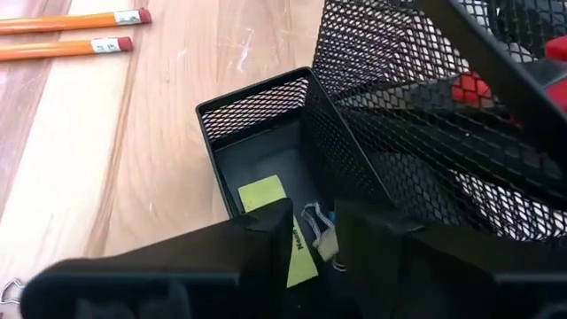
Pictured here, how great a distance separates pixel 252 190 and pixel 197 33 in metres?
0.109

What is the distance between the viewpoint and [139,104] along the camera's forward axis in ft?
0.508

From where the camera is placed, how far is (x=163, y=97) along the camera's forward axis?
6.19 inches

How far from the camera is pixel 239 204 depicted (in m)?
0.136

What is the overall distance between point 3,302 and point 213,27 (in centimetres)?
16.9

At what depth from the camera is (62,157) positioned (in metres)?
0.141

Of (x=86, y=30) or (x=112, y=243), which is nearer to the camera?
(x=112, y=243)

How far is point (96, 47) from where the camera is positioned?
0.163 m

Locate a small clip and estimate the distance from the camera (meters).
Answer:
(321,239), 0.128 meters

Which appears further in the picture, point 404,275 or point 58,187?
point 58,187

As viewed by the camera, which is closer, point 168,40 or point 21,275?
point 21,275

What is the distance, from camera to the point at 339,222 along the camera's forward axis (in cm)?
9.4

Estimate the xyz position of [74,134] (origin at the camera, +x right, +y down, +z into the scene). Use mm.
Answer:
(-109, -14, 146)

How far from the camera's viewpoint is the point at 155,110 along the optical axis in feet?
0.505

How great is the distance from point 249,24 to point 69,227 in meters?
0.148

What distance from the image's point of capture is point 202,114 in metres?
0.125

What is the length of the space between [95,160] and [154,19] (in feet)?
0.318

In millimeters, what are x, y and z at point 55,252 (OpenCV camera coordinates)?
(-101, 40, 125)
